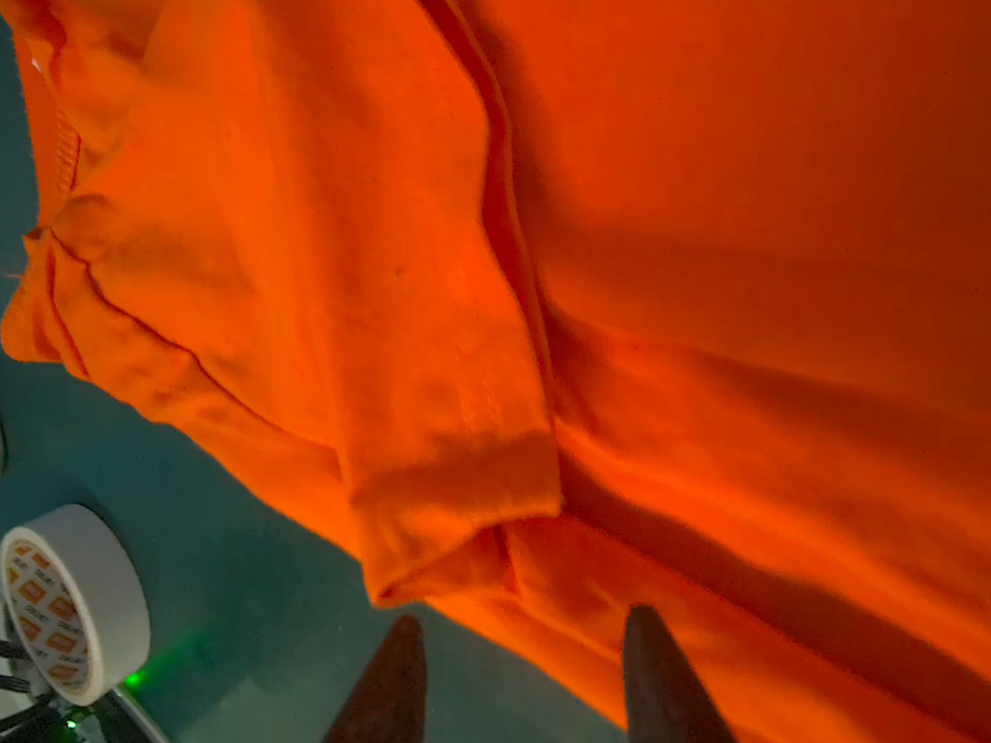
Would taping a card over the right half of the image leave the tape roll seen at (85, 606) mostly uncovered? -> yes
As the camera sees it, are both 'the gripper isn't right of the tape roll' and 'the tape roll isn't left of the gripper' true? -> no
